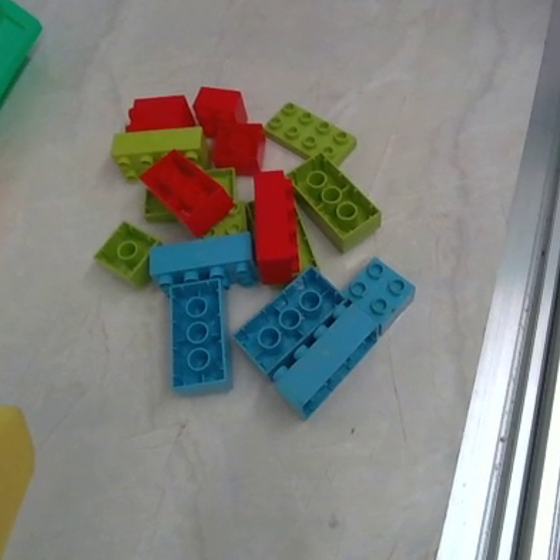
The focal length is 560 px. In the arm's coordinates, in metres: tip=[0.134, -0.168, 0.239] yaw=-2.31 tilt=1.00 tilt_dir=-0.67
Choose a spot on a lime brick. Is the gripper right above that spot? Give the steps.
Lime brick: pixel (307, 134)
Where the gripper would land: (350, 520)
Error right in the picture ≈ -0.020 m
Error up in the picture ≈ 0.249 m
Picture right, in the arm's axes = (cos(yaw), sin(yaw)) = (cos(-2.31), sin(-2.31)) = (-0.674, -0.739)
Picture up, in the arm's axes = (-sin(yaw), cos(yaw)) = (0.739, -0.674)
Move = error right · picture right + error up · picture up = -0.020 · (-0.674, -0.739) + 0.249 · (0.739, -0.674) = (0.197, -0.153) m
New position = tip + move = (0.134, -0.168) + (0.197, -0.153) = (0.331, -0.321) m
Length of the move = √(0.197² + (-0.153)²) = 0.249 m
Lined up (within 0.02 m)? 0.249 ≥ 0.02, so no
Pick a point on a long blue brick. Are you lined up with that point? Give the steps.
Long blue brick: pixel (307, 381)
Where the gripper would land: (350, 520)
Error right in the picture ≈ -0.020 m
Error up in the picture ≈ 0.065 m
Picture right, in the arm's axes = (cos(yaw), sin(yaw)) = (cos(-2.31), sin(-2.31)) = (-0.674, -0.739)
Picture up, in the arm's axes = (-sin(yaw), cos(yaw)) = (0.739, -0.674)
Move = error right · picture right + error up · picture up = -0.020 · (-0.674, -0.739) + 0.065 · (0.739, -0.674) = (0.062, -0.029) m
New position = tip + move = (0.134, -0.168) + (0.062, -0.029) = (0.196, -0.197) m
Length of the move = √(0.062² + (-0.029)²) = 0.068 m
Lined up (within 0.02 m)? 0.068 ≥ 0.02, so no
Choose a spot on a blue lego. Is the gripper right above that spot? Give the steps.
Blue lego: pixel (379, 291)
Where the gripper would land: (350, 520)
Error right in the picture ≈ 0.023 m
Error up in the picture ≈ 0.120 m
Picture right, in the arm's axes = (cos(yaw), sin(yaw)) = (cos(-2.31), sin(-2.31)) = (-0.674, -0.739)
Picture up, in the arm's axes = (-sin(yaw), cos(yaw)) = (0.739, -0.674)
Move = error right · picture right + error up · picture up = 0.023 · (-0.674, -0.739) + 0.120 · (0.739, -0.674) = (0.073, -0.098) m
New position = tip + move = (0.134, -0.168) + (0.073, -0.098) = (0.207, -0.266) m
Length of the move = √(0.073² + (-0.098)²) = 0.122 m
Lined up (within 0.02 m)? 0.122 ≥ 0.02, so no
